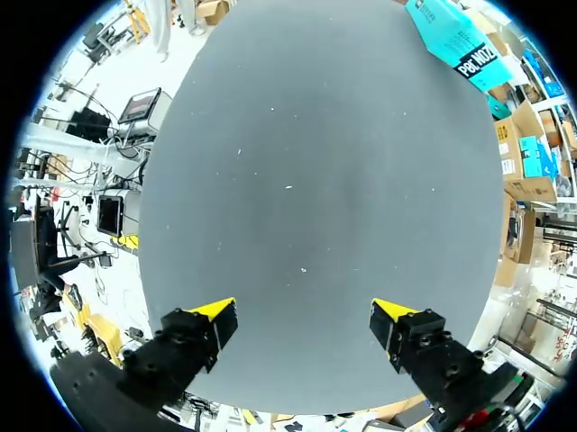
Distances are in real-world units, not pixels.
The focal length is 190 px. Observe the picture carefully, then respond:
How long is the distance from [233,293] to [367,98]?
32.2cm

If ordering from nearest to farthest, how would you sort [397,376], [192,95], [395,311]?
[395,311] → [192,95] → [397,376]

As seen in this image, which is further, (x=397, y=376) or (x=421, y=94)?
(x=397, y=376)

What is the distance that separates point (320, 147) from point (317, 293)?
0.179 meters

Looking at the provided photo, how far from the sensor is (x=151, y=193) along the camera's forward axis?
0.659 ft

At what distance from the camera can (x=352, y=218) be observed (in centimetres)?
22.0

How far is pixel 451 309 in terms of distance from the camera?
24.6cm

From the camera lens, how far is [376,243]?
224 millimetres

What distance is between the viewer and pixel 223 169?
0.206 metres

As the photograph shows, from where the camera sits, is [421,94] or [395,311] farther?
[421,94]

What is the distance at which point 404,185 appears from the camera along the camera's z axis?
0.726 ft

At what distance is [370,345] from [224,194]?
296 mm

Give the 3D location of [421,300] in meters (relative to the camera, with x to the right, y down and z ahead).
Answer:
(0.188, 0.110, 0.237)

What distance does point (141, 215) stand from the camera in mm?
201

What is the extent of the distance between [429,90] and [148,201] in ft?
1.640

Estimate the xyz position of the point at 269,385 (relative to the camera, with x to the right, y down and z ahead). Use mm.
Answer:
(-53, 259, 231)

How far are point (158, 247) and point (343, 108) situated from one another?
31.5cm

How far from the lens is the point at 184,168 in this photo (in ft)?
0.664

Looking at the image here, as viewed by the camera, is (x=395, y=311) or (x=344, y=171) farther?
(x=344, y=171)

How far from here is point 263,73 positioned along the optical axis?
199mm

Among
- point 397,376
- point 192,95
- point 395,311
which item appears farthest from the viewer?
point 397,376

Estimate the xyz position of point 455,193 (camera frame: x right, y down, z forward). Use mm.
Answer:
(252, -59, 229)

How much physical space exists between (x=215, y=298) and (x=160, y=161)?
0.669ft
